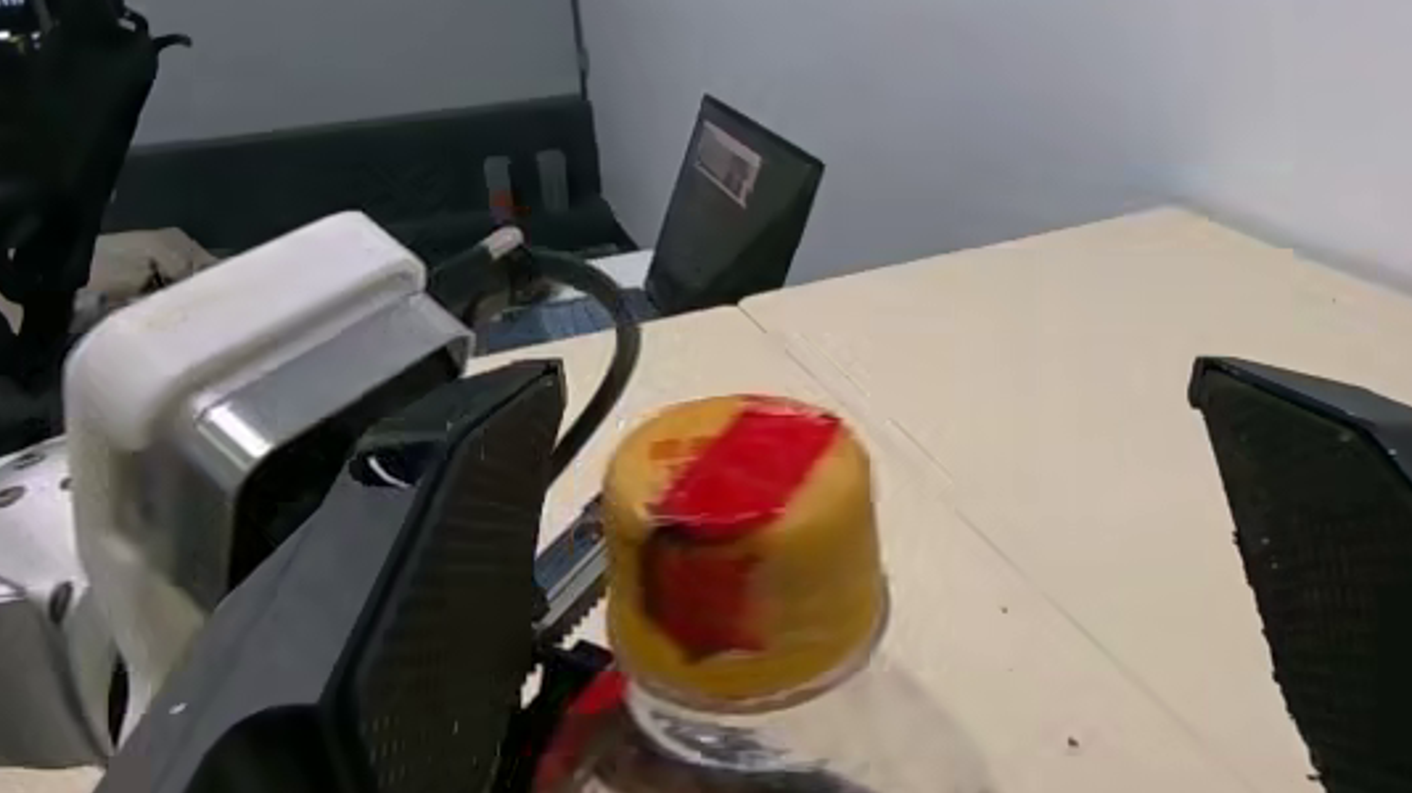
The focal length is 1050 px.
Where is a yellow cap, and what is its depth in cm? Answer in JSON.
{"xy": [746, 582], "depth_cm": 9.3}
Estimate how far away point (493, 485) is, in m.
0.081
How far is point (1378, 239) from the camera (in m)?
0.696
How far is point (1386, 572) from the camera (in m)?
0.072
